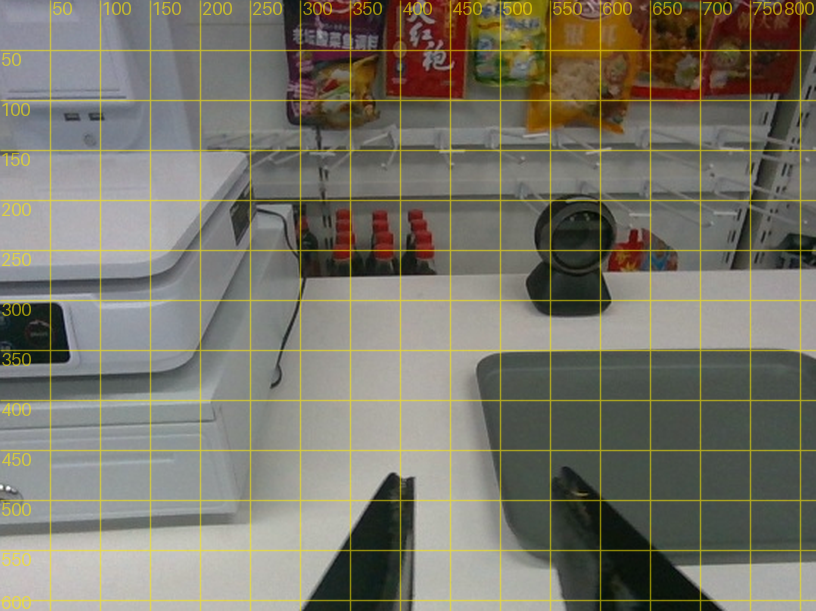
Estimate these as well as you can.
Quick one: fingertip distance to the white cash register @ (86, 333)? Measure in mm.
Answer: It's 313 millimeters.
